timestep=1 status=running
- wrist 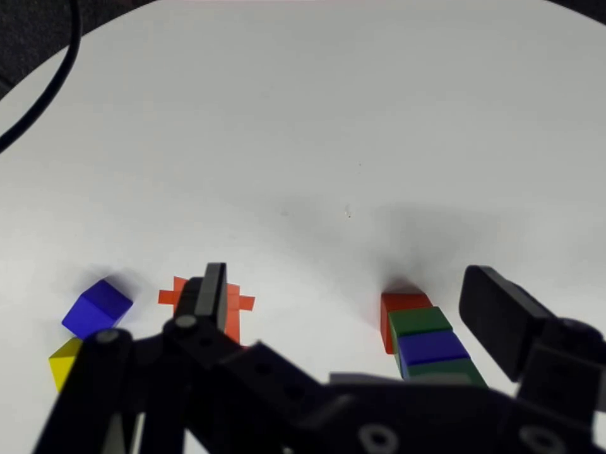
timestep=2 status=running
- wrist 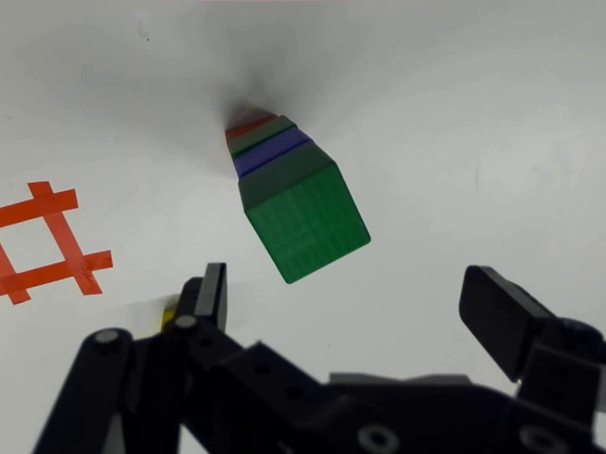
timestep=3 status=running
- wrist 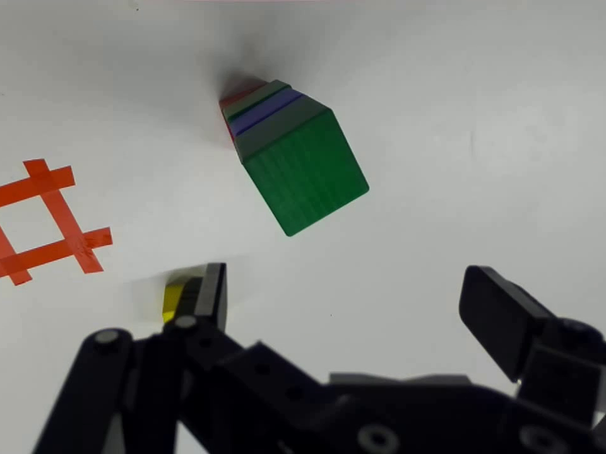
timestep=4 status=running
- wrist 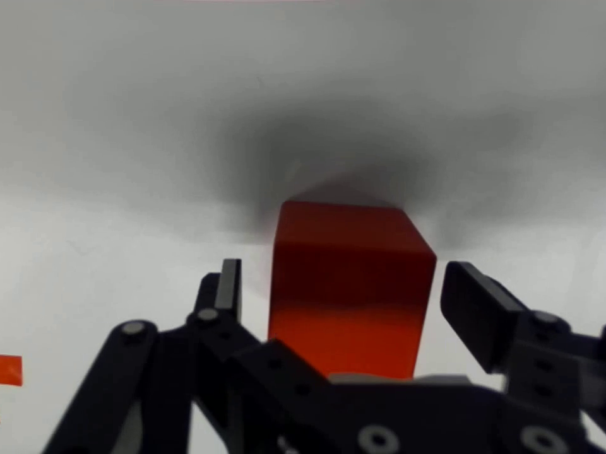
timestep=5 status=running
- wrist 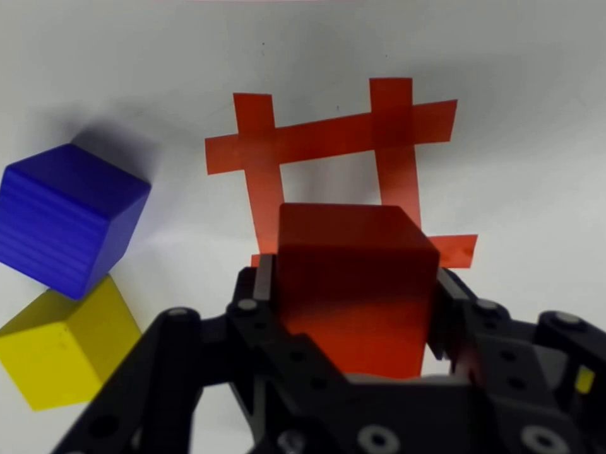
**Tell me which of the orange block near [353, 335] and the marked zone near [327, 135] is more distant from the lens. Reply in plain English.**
Measured from the camera, the farther of the orange block near [353, 335] and the marked zone near [327, 135] is the marked zone.

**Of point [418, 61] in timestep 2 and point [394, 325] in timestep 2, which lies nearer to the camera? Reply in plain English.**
Of point [418, 61] in timestep 2 and point [394, 325] in timestep 2, nearest the camera position is point [418, 61] in timestep 2.

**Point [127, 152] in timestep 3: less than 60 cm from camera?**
yes

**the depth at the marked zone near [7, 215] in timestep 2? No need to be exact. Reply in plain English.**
From the lens, the marked zone near [7, 215] in timestep 2 is about 37 cm away.

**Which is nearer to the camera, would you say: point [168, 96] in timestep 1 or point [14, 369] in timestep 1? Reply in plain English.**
Measured from the camera, the closer of point [168, 96] in timestep 1 and point [14, 369] in timestep 1 is point [168, 96] in timestep 1.

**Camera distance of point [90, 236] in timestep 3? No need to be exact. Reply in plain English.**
The estimated depth of point [90, 236] in timestep 3 from the camera is 40 cm.

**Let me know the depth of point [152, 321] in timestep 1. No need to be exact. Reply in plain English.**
The distance from the camera to point [152, 321] in timestep 1 is 53 cm.

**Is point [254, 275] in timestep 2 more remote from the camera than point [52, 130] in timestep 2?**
yes

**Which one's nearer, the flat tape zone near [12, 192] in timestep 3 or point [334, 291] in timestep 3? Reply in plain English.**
In the comparison between the flat tape zone near [12, 192] in timestep 3 and point [334, 291] in timestep 3, the closer to the camera is the flat tape zone near [12, 192] in timestep 3.

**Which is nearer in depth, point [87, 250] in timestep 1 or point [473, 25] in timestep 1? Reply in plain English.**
Checking point [87, 250] in timestep 1 against point [473, 25] in timestep 1, the one with less depth is point [473, 25] in timestep 1.

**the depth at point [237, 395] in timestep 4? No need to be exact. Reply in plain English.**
The distance from the camera to point [237, 395] in timestep 4 is 9 cm.

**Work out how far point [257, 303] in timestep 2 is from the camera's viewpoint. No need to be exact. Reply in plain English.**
Along the camera's viewing axis, point [257, 303] in timestep 2 is 46 cm out.

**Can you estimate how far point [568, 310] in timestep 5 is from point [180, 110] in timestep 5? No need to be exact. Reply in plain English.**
The straight-line distance between point [180, 110] in timestep 5 and point [568, 310] in timestep 5 is 22 cm.

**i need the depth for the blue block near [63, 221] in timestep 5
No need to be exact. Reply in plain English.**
The blue block near [63, 221] in timestep 5 sits 18 cm from the camera.

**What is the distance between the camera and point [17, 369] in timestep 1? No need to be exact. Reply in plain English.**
Relative to the camera, point [17, 369] in timestep 1 sits at a depth of 55 cm.

